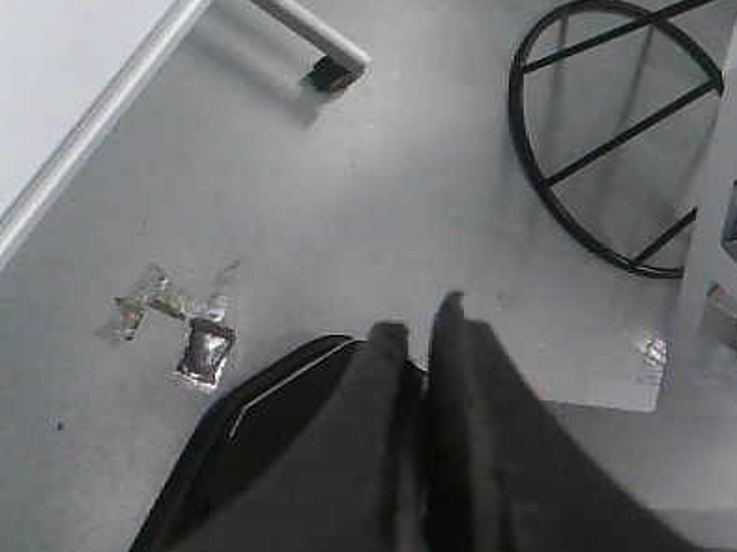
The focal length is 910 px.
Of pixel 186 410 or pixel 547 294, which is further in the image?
pixel 547 294

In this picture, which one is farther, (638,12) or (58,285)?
(638,12)

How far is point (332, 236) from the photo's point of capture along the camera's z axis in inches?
46.62

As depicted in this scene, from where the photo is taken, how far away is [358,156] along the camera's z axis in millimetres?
1230

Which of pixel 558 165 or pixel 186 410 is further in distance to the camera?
pixel 558 165

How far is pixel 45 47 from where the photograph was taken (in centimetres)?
34.2

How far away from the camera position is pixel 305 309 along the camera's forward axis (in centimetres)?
114.4

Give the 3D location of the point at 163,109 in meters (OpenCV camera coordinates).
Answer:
(-0.251, -0.205, 1.135)

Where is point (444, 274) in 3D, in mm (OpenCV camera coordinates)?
(102, -2, 1241)

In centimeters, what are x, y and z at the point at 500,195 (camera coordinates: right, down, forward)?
(19.1, -11.6, 131.4)

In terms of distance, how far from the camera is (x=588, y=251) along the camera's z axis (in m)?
1.35

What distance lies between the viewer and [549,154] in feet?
4.50

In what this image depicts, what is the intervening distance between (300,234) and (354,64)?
0.23m

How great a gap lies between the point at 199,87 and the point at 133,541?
1.747 feet

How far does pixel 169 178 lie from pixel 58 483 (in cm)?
35.6

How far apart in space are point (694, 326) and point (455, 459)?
484 mm

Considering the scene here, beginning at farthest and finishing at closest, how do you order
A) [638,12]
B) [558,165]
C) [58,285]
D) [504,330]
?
[638,12], [558,165], [504,330], [58,285]

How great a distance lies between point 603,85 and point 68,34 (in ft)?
4.06

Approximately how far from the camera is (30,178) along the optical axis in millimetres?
357

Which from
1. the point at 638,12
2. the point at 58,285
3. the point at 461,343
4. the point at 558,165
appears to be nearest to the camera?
the point at 461,343

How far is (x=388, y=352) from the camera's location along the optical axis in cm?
11.5

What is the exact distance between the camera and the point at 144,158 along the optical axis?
3.641 feet

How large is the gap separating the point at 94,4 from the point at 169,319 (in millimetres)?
742
